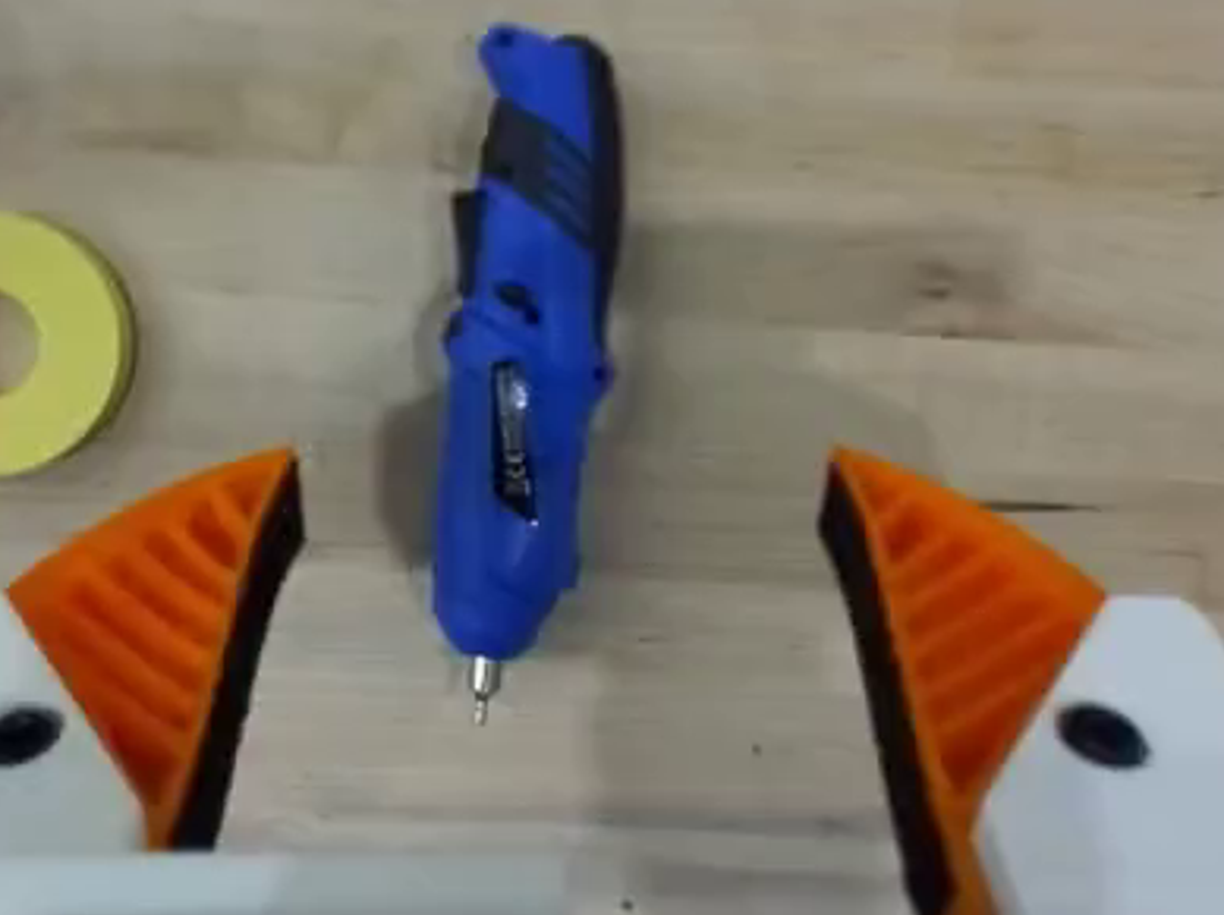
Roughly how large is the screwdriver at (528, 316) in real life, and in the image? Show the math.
Real size: about 20.0 cm
Endpoints: (500, 660), (552, 37)
Apparent size = sqrt((552 - 500)^2 + (660 - 37)^2) = 625 px
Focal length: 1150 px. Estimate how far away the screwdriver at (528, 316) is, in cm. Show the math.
Distance = focal length * real size / apparent size = 1150 * 20.0 / 625 = 36.8 cm
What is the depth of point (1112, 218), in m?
0.41
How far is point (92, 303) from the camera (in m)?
0.38
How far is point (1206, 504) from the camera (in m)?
0.41
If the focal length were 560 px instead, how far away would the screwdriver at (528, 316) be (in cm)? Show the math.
Distance = focal length * real size / apparent size = 560 * 20.0 / 625 = 17.9 cm
